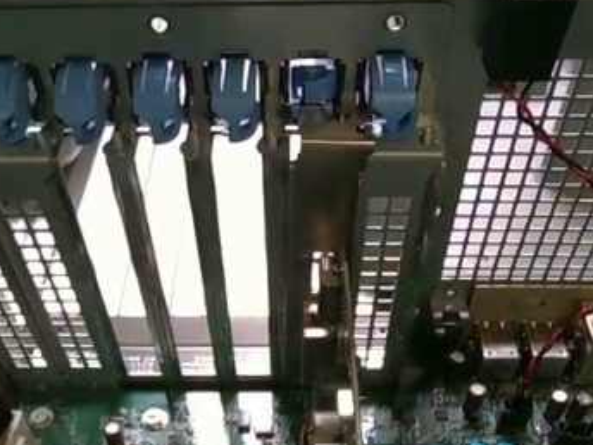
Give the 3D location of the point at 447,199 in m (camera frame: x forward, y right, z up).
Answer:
(0.210, 0.046, 0.007)

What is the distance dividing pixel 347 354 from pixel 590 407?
89mm

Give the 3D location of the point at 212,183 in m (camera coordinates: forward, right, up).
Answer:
(0.187, -0.023, 0.010)

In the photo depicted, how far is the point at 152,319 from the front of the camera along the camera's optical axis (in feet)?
0.75

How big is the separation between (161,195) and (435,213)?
0.610ft

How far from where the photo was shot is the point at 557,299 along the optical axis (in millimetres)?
247

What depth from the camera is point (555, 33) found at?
0.536 feet

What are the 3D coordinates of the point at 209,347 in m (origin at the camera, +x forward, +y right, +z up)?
(0.261, -0.034, -0.049)

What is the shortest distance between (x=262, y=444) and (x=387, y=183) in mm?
109

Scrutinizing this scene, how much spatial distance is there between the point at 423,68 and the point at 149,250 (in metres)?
0.09

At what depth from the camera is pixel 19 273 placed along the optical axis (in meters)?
0.21

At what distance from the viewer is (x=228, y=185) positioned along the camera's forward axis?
14.07 inches

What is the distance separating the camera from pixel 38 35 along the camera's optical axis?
17.1 cm

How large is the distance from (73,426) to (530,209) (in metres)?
0.18

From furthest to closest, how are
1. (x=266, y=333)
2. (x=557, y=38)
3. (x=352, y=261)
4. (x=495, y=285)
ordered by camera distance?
(x=266, y=333)
(x=495, y=285)
(x=352, y=261)
(x=557, y=38)

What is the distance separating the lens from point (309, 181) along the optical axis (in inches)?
7.26

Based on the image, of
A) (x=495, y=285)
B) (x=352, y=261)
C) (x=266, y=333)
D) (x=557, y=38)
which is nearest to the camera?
(x=557, y=38)

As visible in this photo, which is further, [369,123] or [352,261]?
[352,261]

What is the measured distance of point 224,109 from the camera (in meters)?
0.18

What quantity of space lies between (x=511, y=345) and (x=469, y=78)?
0.365 ft

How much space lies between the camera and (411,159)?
0.18 m

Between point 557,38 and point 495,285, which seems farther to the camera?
point 495,285
